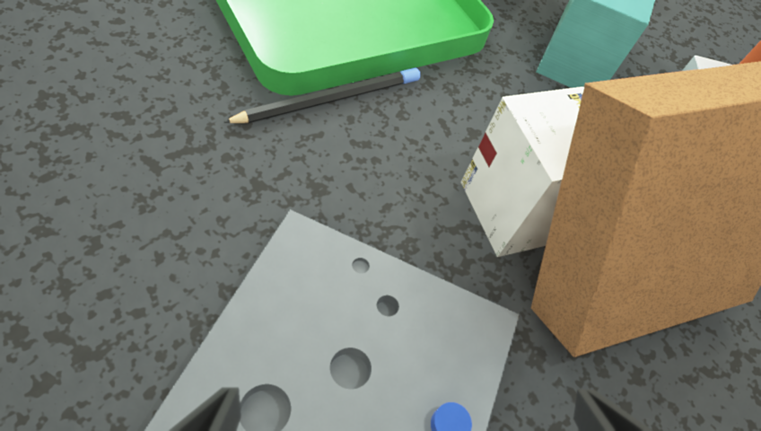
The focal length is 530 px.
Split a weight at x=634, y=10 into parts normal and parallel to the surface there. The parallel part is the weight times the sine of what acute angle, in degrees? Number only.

0

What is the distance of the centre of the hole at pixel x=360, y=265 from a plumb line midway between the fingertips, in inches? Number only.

4.2

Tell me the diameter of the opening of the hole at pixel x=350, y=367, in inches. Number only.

0.8

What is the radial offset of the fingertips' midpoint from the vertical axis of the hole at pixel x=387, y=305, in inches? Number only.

3.5

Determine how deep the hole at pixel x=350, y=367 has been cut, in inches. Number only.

0.4

